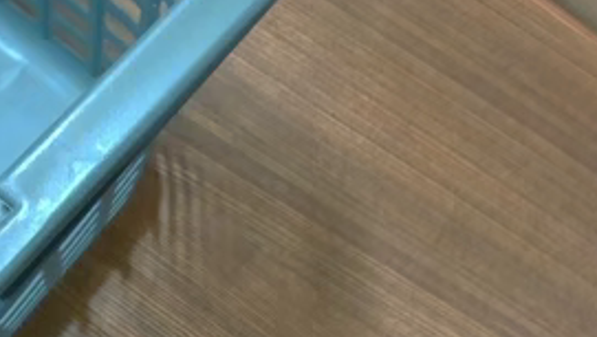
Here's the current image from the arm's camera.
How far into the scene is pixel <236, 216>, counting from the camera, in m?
0.438 m
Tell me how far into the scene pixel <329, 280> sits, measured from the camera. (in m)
0.438 m
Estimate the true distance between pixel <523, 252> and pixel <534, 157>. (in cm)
6.8 cm
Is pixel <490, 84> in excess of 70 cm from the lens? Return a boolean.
false
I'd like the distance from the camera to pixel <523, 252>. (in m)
0.475 m
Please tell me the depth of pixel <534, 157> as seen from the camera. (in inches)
19.7 in
